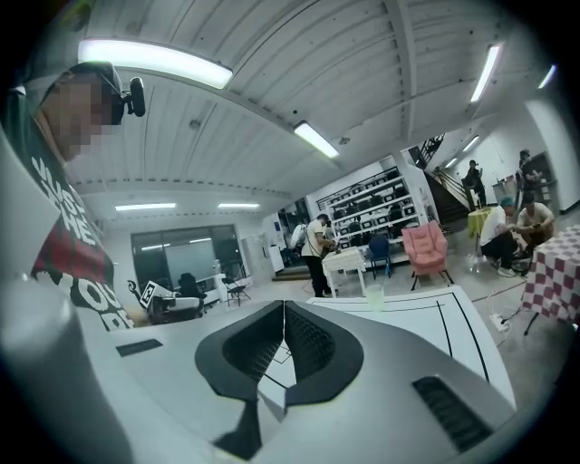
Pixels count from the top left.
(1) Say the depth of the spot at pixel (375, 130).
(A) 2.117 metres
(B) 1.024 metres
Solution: A
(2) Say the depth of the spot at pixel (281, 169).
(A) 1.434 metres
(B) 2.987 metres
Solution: B
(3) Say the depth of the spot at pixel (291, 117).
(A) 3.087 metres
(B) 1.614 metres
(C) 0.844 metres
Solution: B
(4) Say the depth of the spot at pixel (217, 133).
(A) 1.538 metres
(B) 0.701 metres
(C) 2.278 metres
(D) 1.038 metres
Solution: A
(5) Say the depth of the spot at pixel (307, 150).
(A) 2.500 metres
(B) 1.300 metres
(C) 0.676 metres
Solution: A
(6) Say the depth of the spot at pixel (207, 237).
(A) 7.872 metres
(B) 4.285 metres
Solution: B
